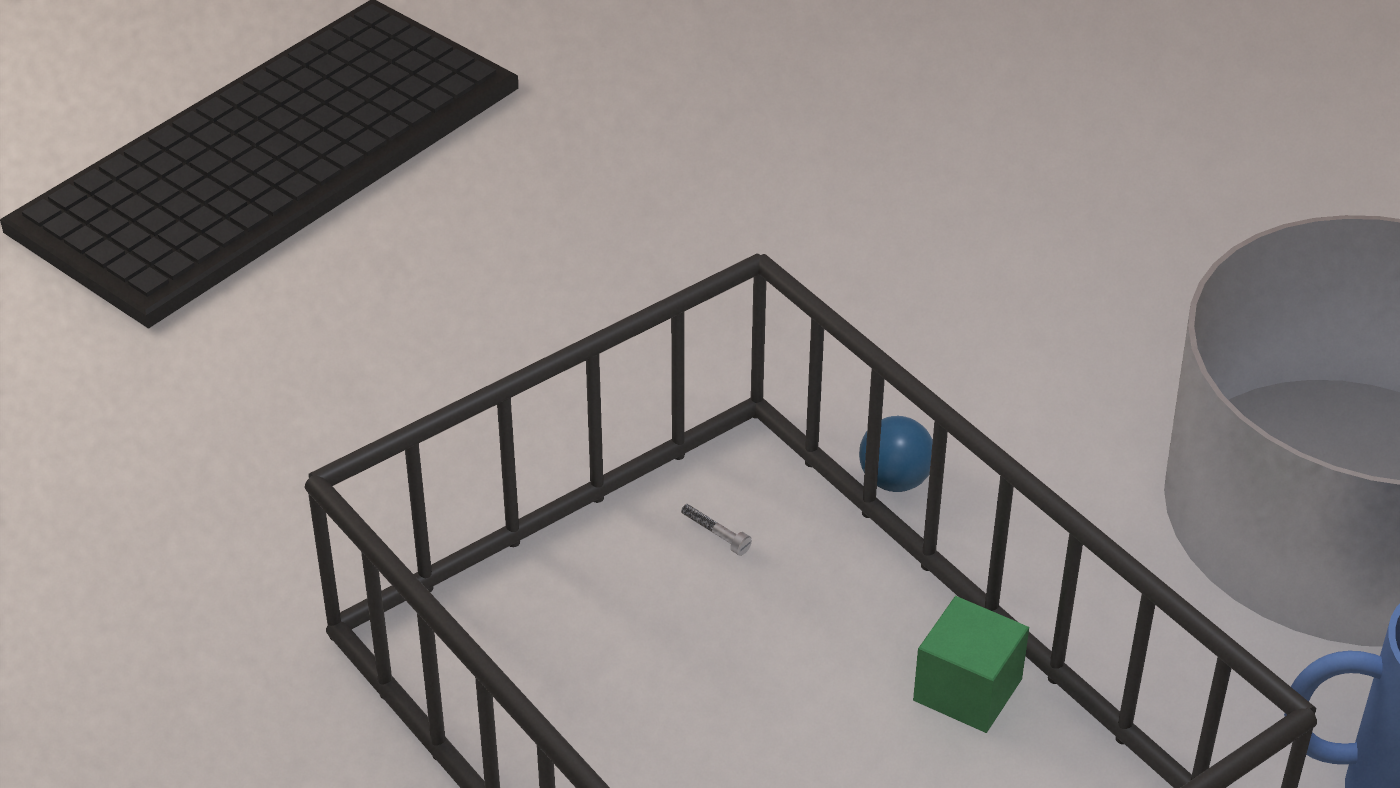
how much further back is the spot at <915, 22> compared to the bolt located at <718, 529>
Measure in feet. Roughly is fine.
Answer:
1 foot
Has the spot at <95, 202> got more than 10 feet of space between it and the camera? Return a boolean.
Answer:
false
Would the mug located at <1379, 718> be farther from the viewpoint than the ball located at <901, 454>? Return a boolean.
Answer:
false
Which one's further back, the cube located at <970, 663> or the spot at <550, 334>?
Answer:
the spot at <550, 334>
